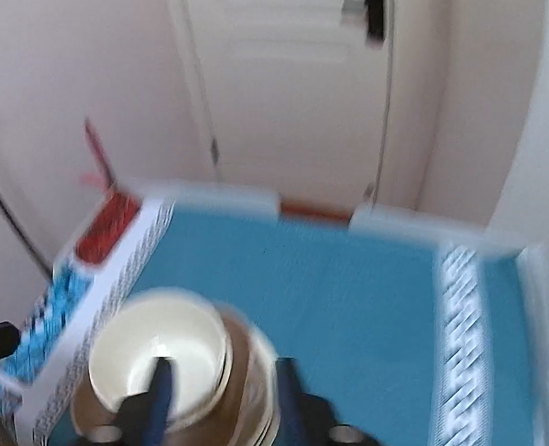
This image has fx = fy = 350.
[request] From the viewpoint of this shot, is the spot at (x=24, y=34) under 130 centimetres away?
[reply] Yes.
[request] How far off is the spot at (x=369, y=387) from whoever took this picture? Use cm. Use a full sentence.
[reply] From the look of it, the spot at (x=369, y=387) is 32.1 centimetres from the camera.
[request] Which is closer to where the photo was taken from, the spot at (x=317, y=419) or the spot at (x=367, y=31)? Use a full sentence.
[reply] Of the spot at (x=317, y=419) and the spot at (x=367, y=31), the shallower in depth is the spot at (x=317, y=419).
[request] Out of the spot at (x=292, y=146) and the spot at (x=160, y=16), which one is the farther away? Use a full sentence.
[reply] Of the spot at (x=292, y=146) and the spot at (x=160, y=16), the more remote from the camera is the spot at (x=292, y=146).
